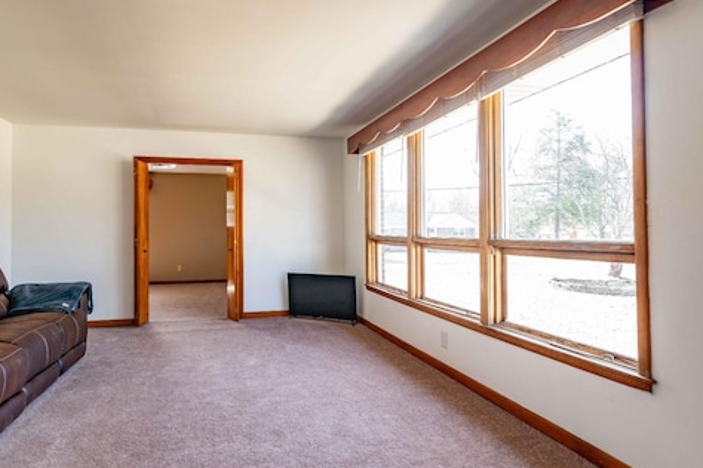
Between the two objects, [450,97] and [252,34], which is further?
[450,97]

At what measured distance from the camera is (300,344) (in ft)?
13.4

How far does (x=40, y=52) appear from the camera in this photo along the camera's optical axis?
2.53 metres

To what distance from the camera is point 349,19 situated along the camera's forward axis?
91.8 inches

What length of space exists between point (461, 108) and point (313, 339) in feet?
8.47

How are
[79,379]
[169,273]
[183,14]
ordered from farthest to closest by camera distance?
1. [169,273]
2. [79,379]
3. [183,14]

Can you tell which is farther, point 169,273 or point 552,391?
point 169,273

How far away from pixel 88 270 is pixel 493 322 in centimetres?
431

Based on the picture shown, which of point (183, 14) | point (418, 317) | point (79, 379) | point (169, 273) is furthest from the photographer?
point (169, 273)

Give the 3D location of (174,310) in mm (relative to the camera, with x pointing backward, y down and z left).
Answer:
(-5547, 1052, 2466)

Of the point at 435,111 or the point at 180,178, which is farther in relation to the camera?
the point at 180,178

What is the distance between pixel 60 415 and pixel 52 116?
319 cm

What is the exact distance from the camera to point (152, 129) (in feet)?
15.5

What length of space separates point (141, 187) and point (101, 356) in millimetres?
1931

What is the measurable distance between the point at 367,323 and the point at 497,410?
2.27 meters

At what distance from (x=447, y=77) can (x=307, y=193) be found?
2.71 metres

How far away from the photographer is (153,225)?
317 inches

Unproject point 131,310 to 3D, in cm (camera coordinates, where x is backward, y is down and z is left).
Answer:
(-469, 90, 261)

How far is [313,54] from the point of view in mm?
2777

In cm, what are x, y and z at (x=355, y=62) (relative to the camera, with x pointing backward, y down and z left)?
(-297, -123, -1)

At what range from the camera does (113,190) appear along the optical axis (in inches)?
183

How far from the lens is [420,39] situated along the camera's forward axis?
2.64 m

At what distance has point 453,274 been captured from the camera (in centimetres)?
346
